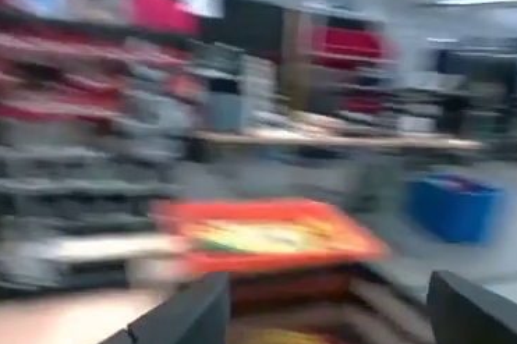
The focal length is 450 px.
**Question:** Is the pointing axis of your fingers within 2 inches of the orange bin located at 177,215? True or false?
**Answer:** False

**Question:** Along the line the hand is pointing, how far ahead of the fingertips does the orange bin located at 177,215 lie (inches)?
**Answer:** 10.5

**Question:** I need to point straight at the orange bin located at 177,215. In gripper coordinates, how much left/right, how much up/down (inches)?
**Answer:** left 4.0 / down 3.2

